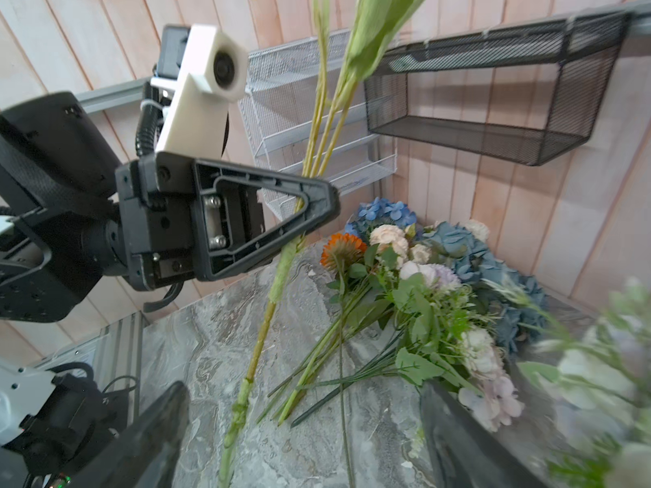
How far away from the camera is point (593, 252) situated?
47.3 centimetres

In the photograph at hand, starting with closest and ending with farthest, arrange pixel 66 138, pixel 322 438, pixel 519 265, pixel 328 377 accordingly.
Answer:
pixel 66 138
pixel 322 438
pixel 328 377
pixel 519 265

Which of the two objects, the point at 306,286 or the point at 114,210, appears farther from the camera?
the point at 306,286

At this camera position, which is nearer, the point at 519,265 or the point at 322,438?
the point at 322,438

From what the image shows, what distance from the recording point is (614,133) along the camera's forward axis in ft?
1.327

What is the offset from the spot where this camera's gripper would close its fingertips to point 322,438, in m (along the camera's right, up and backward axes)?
(0.003, -0.202, -0.285)

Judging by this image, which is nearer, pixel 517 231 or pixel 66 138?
pixel 66 138

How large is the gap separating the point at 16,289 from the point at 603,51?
24.06 inches

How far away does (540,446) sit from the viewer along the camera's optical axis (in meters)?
0.346

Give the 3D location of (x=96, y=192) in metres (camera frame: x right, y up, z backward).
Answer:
(-0.160, 0.033, -0.176)

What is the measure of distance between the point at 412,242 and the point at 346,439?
383 millimetres

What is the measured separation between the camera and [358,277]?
54.5cm

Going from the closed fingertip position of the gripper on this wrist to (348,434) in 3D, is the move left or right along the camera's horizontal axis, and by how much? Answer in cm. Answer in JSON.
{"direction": "right", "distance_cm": 3.8}

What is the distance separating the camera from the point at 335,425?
0.391m

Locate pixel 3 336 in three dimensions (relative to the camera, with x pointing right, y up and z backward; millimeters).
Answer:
(-683, -184, -518)

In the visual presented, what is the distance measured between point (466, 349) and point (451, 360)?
0.066 feet

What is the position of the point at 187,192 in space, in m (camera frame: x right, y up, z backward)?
(-0.077, 0.027, -0.145)

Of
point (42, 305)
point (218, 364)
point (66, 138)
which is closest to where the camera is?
point (66, 138)

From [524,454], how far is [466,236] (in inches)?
10.20

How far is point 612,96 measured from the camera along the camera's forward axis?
1.293 ft

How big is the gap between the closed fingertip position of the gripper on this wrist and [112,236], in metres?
0.169

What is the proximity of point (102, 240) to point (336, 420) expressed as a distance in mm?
365

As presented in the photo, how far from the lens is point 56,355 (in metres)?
0.567

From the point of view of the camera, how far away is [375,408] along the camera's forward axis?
1.315 feet

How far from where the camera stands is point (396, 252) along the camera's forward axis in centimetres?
55.9

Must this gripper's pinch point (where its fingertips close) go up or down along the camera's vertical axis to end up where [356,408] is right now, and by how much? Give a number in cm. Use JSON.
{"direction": "down", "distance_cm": 17.5}

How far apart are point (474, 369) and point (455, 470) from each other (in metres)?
0.272
